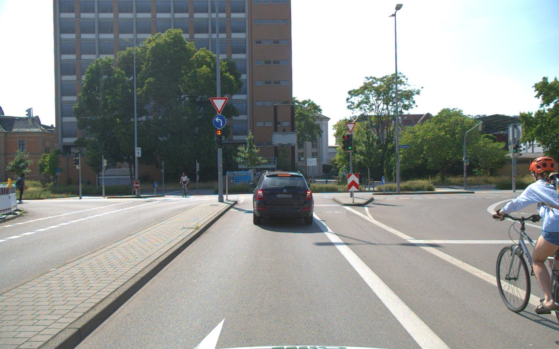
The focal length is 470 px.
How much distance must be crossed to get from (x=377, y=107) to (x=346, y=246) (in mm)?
67756

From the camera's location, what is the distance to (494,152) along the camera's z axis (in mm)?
52058

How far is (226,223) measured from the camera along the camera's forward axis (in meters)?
13.5

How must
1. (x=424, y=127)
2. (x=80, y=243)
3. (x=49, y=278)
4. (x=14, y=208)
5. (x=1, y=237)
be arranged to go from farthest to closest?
(x=424, y=127)
(x=14, y=208)
(x=1, y=237)
(x=80, y=243)
(x=49, y=278)

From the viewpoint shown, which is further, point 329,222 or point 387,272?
point 329,222

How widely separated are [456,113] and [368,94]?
25.5 meters

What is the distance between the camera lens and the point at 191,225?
1178 cm

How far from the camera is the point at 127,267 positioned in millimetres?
6604

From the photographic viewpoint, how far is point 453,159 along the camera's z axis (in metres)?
52.5

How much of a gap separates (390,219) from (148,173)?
63573mm

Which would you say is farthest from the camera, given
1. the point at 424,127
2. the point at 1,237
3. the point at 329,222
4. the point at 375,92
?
the point at 375,92

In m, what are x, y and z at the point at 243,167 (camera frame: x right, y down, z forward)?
(-5.15, -0.54, 59.83)

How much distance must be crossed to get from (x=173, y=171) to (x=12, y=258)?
5138 cm

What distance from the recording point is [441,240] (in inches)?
410

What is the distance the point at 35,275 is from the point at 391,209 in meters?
14.3

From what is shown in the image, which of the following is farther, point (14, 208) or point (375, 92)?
point (375, 92)

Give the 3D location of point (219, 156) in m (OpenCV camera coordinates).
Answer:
(-8.35, -1.85, 61.10)

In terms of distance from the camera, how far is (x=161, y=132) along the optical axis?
5801 cm

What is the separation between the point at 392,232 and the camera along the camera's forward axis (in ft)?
38.9

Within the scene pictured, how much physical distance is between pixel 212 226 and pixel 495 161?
194 feet

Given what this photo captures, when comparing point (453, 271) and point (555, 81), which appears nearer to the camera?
point (453, 271)

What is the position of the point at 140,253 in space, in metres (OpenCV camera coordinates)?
(-2.37, 1.29, 7.77)

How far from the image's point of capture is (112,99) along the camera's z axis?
191 ft
